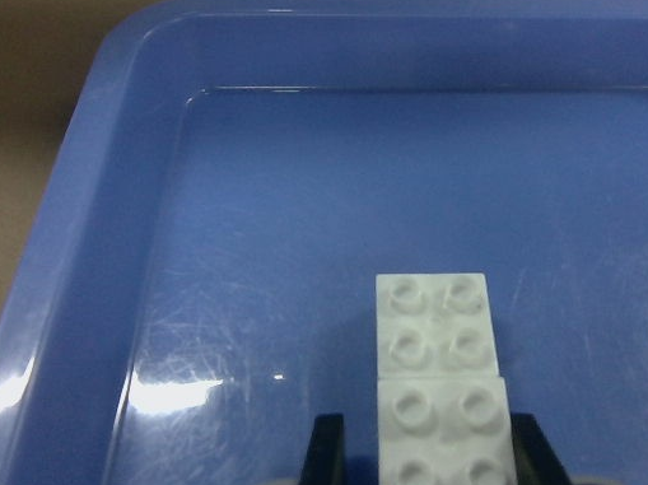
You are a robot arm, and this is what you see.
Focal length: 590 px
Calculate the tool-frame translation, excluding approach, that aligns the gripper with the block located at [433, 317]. 3 mm right / 35 mm up
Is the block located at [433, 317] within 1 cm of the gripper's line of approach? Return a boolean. false
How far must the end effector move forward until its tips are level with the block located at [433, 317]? 8 mm
